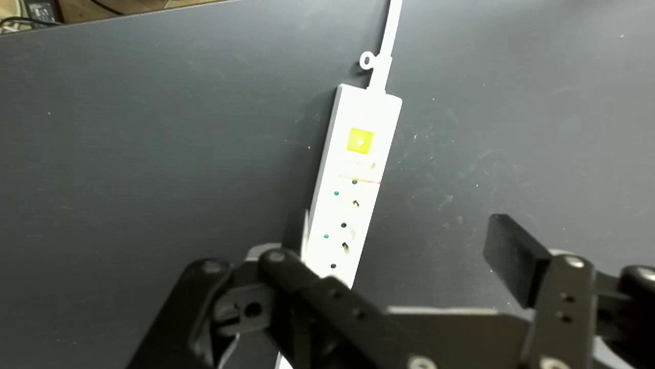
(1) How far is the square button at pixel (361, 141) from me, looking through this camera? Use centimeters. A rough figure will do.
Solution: 31
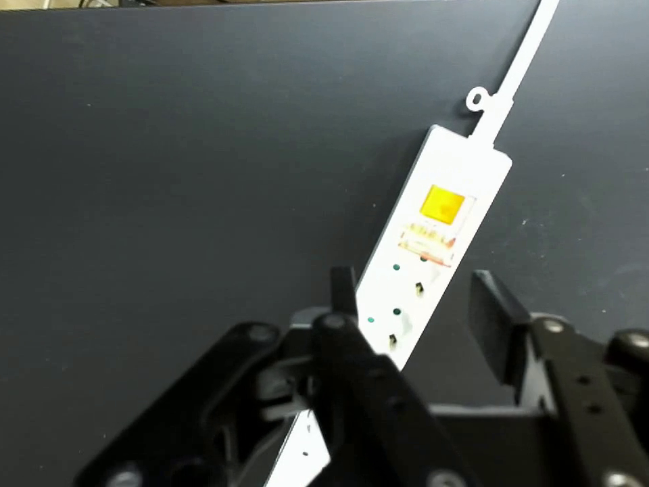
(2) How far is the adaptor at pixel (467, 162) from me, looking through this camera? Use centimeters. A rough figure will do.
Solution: 29
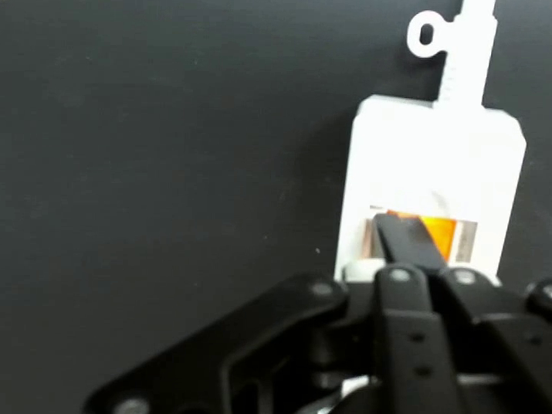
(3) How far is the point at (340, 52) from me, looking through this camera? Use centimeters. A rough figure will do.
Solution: 20
